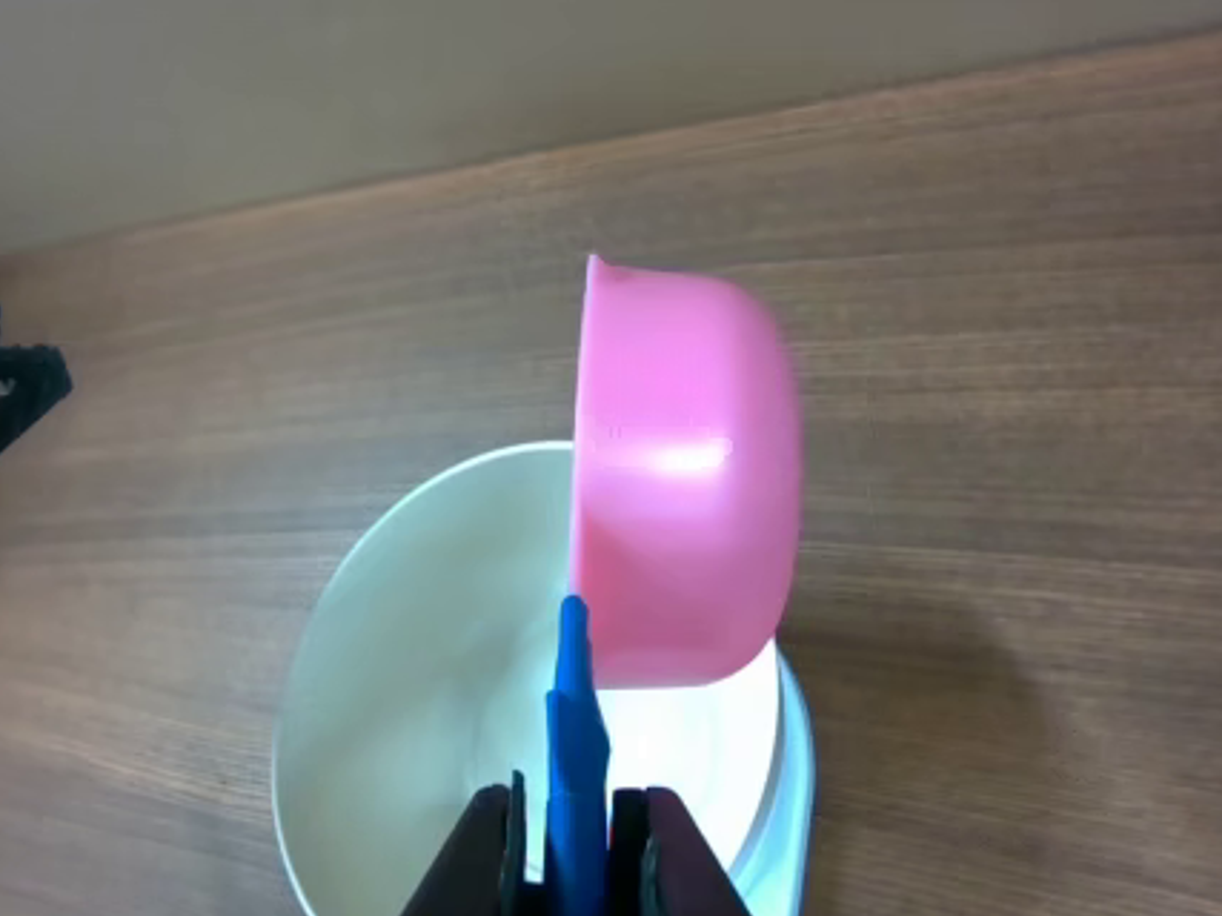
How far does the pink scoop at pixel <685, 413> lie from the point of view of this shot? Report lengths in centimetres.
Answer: Approximately 12.9 centimetres.
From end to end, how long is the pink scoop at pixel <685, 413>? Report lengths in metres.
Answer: Approximately 0.062 metres.
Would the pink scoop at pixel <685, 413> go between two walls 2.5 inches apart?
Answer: Yes.
